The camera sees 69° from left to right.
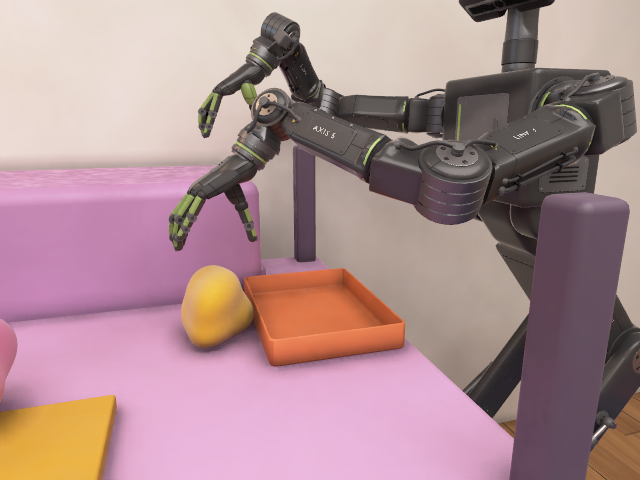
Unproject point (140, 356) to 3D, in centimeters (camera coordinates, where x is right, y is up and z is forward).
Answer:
(-27.8, -18.1, 72.3)

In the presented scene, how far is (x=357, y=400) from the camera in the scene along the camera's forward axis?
60.9 cm

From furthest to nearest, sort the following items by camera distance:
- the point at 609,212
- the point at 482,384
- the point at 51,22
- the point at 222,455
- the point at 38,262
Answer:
the point at 482,384, the point at 51,22, the point at 38,262, the point at 222,455, the point at 609,212

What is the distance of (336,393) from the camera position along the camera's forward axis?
0.624 meters

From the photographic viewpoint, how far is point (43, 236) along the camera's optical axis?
0.829 meters

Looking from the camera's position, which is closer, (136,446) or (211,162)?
(136,446)

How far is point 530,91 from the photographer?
78.9 centimetres

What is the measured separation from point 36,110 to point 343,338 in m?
0.949

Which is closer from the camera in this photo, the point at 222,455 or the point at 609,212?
the point at 609,212

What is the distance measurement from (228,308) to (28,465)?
0.326m

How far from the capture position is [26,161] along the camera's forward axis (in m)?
1.141

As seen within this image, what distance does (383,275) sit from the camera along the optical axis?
1.516m

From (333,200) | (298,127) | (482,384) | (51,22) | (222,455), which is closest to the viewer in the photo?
(222,455)

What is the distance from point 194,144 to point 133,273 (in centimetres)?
48.0

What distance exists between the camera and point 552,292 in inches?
14.96

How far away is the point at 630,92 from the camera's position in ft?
2.246

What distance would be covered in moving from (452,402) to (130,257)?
0.624 m

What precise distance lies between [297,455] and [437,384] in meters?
0.235

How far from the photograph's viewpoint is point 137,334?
798mm

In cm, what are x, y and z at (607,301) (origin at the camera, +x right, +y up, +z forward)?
(22.9, -4.9, 37.2)

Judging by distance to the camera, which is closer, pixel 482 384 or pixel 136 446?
pixel 136 446

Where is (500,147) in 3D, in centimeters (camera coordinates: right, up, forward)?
(23.9, 12.2, 61.6)

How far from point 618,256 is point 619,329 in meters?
0.813
